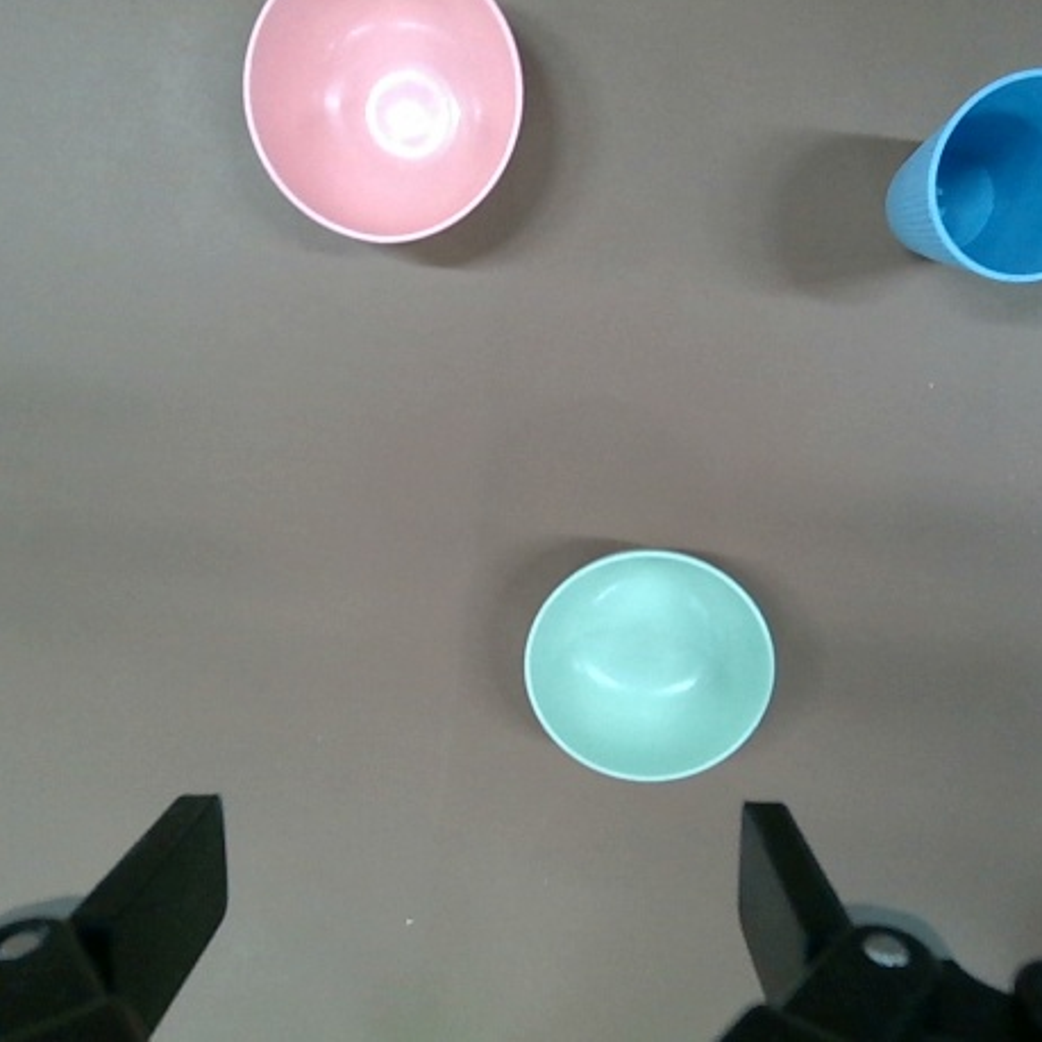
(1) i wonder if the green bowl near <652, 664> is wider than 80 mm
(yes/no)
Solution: yes
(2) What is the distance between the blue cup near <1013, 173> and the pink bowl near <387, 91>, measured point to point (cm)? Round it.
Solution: About 32 cm apart.
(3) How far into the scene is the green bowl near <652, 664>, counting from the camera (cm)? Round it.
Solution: Roughly 53 cm.
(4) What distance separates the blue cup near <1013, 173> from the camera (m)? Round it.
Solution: The blue cup near <1013, 173> sits about 0.43 m away.
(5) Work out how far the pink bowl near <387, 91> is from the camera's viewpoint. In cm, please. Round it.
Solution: About 46 cm.
